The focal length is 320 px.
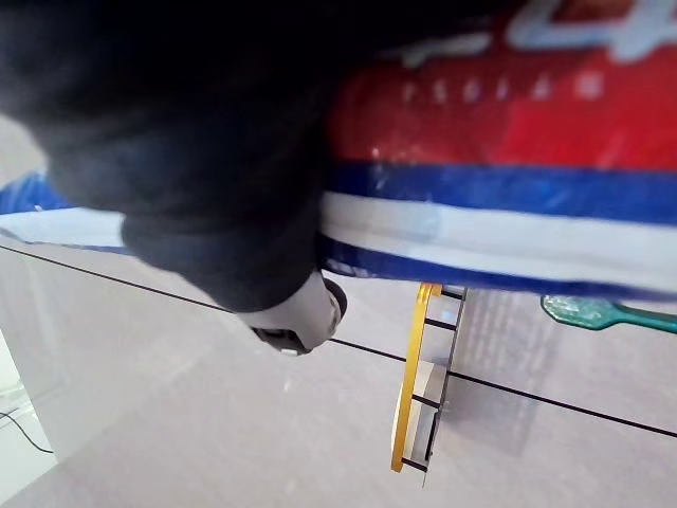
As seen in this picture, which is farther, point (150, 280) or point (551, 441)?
point (150, 280)

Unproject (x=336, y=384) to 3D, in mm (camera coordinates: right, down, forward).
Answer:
(13, 191, 518)

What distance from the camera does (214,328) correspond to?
0.597 meters

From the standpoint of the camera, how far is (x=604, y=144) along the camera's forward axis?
0.157 ft

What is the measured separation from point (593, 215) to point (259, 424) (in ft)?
2.243

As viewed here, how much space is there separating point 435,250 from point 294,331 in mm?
49

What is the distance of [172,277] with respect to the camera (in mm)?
602

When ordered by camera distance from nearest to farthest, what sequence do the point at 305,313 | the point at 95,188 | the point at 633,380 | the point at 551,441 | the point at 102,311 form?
the point at 95,188 → the point at 305,313 → the point at 633,380 → the point at 551,441 → the point at 102,311

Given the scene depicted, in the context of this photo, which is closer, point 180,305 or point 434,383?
point 434,383

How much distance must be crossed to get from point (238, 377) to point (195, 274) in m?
0.592

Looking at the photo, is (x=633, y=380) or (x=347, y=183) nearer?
(x=347, y=183)

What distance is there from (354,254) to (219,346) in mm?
590

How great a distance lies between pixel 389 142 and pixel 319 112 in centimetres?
1.6

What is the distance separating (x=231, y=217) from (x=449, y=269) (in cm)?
4.6

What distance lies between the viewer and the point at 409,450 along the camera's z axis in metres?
0.368

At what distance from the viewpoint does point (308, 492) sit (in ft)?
2.080

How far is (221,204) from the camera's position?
0.204 ft

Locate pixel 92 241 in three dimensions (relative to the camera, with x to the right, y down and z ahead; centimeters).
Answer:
(-8.2, -0.9, 11.1)

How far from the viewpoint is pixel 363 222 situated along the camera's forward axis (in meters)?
0.072

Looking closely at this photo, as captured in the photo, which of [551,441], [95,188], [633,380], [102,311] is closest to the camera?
[95,188]

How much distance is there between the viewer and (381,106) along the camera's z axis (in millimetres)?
61

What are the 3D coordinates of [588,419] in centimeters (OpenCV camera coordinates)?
(30.6, 18.0, 37.5)

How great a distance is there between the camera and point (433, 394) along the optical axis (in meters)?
0.347
